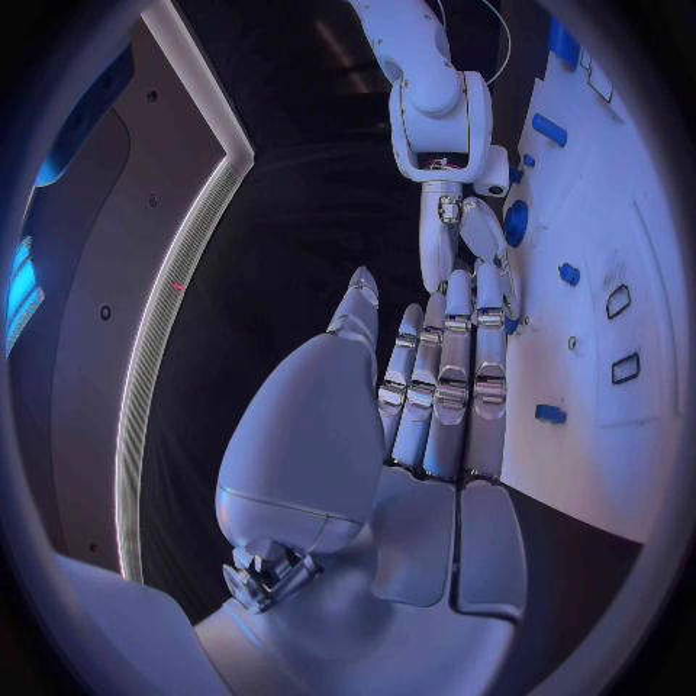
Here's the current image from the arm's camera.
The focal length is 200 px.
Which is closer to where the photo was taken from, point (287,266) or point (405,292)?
Point (405,292)

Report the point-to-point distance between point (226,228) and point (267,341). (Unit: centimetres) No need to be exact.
68cm

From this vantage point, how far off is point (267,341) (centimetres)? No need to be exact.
67cm

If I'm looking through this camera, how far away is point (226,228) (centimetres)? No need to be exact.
89cm

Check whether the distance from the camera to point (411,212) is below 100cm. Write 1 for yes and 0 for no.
1

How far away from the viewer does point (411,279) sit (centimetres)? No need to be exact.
59cm

